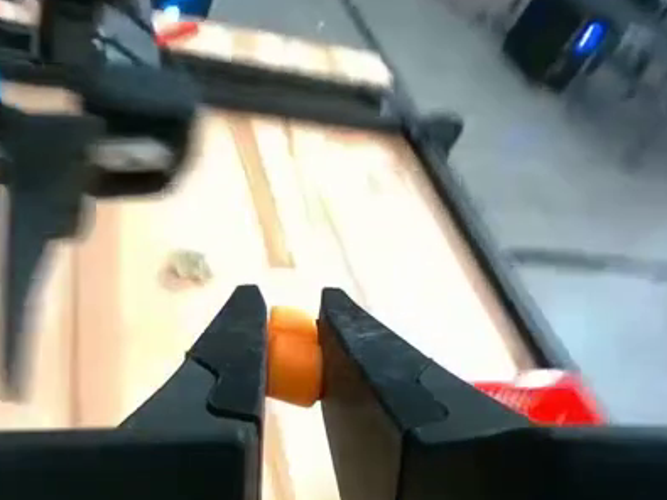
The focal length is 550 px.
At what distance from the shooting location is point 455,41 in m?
3.459

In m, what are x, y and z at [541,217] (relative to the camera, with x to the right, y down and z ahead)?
(0.832, -0.137, 2.383)

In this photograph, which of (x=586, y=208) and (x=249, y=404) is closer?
(x=249, y=404)

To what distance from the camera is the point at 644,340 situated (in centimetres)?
208.3

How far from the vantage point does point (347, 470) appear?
85 millimetres

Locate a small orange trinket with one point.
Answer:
[292, 352]

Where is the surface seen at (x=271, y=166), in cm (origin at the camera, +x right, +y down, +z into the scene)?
(-5.9, -7.8, 51.1)

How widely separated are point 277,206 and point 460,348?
0.186 m

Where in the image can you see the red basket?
(529, 397)

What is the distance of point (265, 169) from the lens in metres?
0.504

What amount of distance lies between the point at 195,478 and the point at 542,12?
369.2 centimetres

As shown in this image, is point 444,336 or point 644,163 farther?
point 644,163

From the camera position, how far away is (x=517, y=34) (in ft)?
11.216

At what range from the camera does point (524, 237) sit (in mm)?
2232

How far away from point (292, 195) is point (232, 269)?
0.377 feet

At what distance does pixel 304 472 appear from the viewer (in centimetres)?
32.7

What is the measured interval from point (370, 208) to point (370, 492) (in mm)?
459

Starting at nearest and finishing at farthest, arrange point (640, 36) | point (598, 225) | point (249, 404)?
point (249, 404), point (598, 225), point (640, 36)

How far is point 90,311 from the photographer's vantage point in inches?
13.11
